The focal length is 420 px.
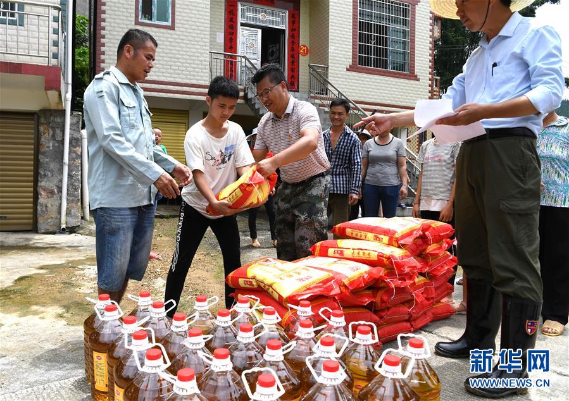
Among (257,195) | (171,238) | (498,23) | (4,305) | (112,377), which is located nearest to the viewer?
(112,377)

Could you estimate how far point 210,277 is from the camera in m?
5.09

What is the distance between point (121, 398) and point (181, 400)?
1.50 ft

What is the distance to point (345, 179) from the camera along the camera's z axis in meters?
4.89

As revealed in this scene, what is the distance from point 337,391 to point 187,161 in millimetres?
2100

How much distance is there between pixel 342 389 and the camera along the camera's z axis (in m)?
1.36

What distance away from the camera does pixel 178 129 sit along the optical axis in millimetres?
12953

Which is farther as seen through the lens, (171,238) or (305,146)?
(171,238)

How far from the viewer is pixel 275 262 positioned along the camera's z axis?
2.80 meters

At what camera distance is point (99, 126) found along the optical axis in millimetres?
2473

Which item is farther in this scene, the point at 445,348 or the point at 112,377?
the point at 445,348

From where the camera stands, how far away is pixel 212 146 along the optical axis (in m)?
3.13

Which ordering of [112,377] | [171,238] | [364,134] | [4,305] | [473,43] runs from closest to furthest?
1. [112,377]
2. [4,305]
3. [364,134]
4. [171,238]
5. [473,43]

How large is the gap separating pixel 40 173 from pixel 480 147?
26.3ft

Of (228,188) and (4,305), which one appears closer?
(228,188)

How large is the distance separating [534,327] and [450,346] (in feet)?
1.95

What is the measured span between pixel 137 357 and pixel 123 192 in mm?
1265

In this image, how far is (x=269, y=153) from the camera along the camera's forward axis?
139 inches

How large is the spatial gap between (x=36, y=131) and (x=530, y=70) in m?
8.45

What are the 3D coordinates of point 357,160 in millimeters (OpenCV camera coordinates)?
(847, -461, 4930)

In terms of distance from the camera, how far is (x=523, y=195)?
7.13 feet

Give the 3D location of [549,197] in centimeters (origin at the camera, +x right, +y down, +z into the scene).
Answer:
(209, -2, 334)

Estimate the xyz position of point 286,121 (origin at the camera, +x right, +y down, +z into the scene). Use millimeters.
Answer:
(15, -616, 3311)
